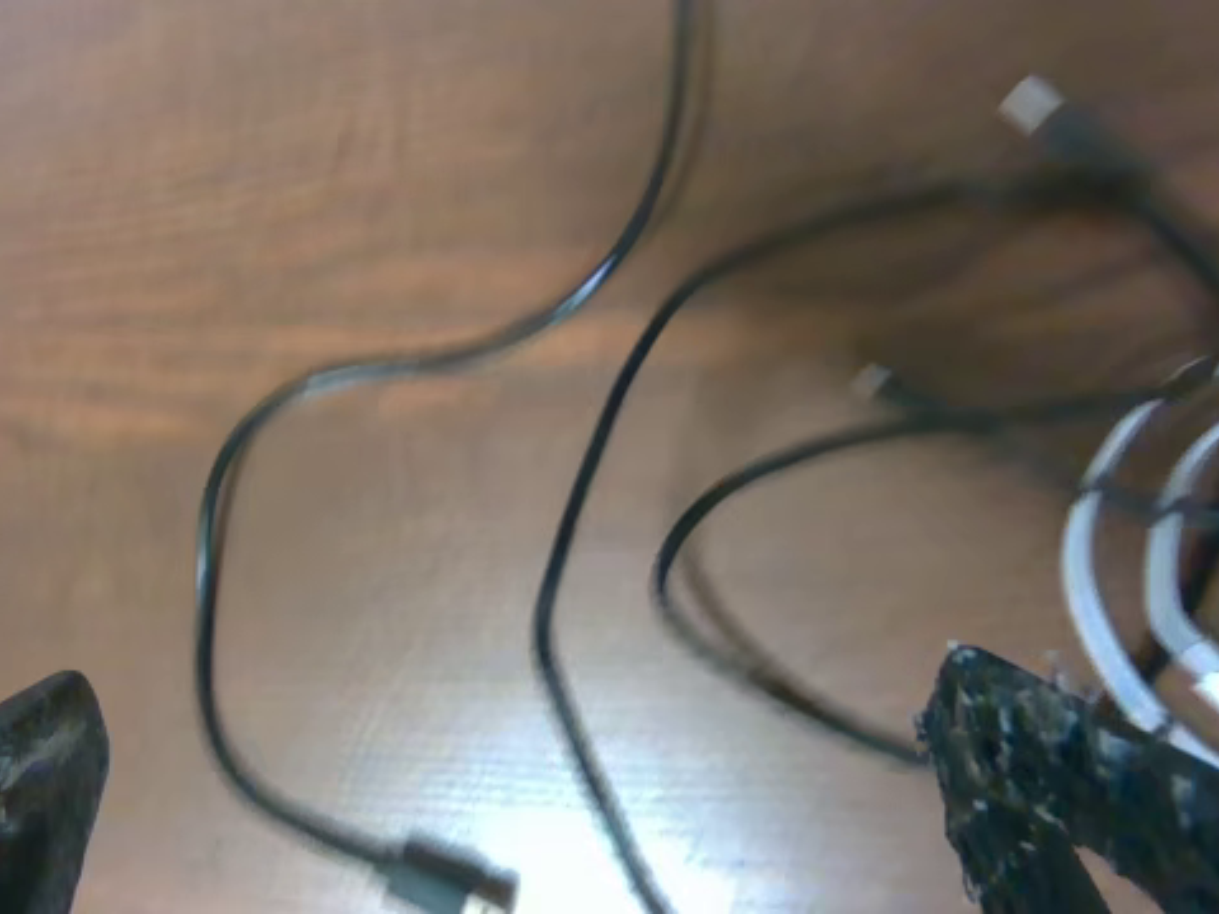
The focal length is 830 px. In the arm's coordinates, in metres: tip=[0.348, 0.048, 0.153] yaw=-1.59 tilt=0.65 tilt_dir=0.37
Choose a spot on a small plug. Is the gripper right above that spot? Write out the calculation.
Small plug: at (440, 877)
Going straight down, the gripper lands at: (645, 658)
Error right in the picture ≈ -0.066 m
Error up in the picture ≈ -0.068 m
Picture right, in the arm's axes = (cos(yaw), sin(yaw)) = (cos(-1.59), sin(-1.59)) = (-0.019, -1.000)
Picture up, in the arm's axes = (-sin(yaw), cos(yaw)) = (1.000, -0.019)
Move = error right × picture right + error up × picture up = -0.066 × (-0.019, -1.000) + (-0.068) × (1.000, -0.019) = (-0.067, 0.067) m
Target = tip + move = (0.348, 0.048) + (-0.067, 0.067) = (0.281, 0.115) m
Length of the move = √((-0.067)² + 0.067²) = 0.095 m
Lined up (within 0.02 m)? 0.095 ≥ 0.02, so no
